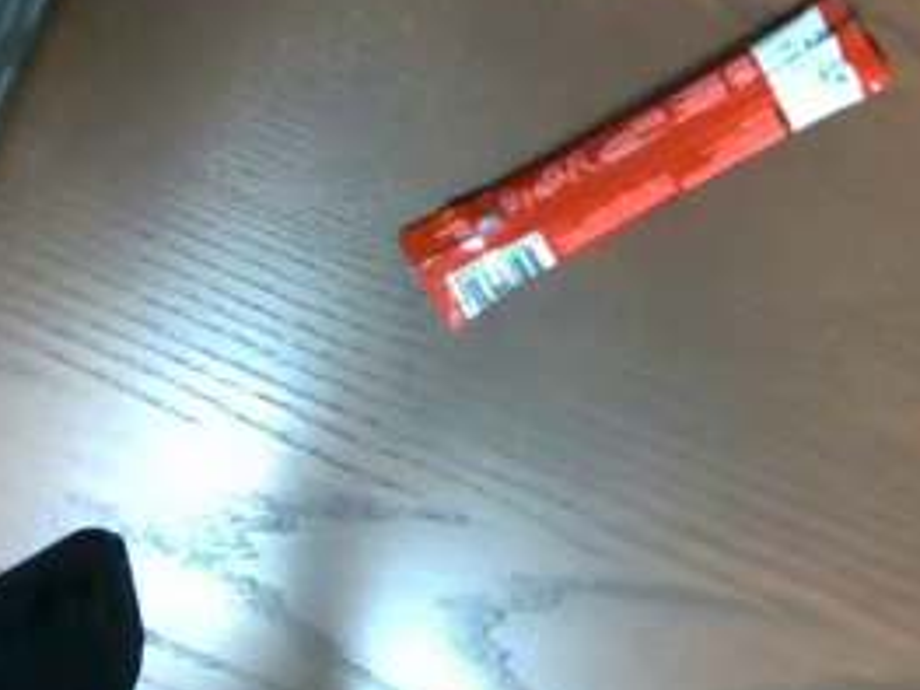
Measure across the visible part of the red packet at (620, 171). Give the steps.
Physical size ≈ 15.8 cm
Endpoints: (421, 283), (864, 36)
Size in the image = sqrt((864 - 421)^2 + (283 - 36)^2) = 507 px
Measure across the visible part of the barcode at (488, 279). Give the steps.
Physical size ≈ 3.3 cm
Endpoints: (456, 299), (546, 245)
Size in the image = sqrt((546 - 456)^2 + (299 - 245)^2) = 105 px
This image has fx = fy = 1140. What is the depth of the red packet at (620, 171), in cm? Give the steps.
Distance = focal length * physical size / size in the image = 1140 * 15.8 / 507 = 35.5 cm
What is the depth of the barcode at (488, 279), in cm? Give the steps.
Distance = focal length * physical size / size in the image = 1140 * 3.3 / 105 = 35.8 cm
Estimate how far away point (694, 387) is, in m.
0.377
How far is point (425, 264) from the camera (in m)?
0.355
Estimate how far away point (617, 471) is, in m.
0.379
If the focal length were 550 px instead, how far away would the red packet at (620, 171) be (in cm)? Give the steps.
Distance = focal length * physical size / size in the image = 550 * 15.8 / 507 = 17.1 cm
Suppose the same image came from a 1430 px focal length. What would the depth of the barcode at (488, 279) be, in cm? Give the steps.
Distance = focal length * physical size / size in the image = 1430 * 3.3 / 105 = 44.9 cm
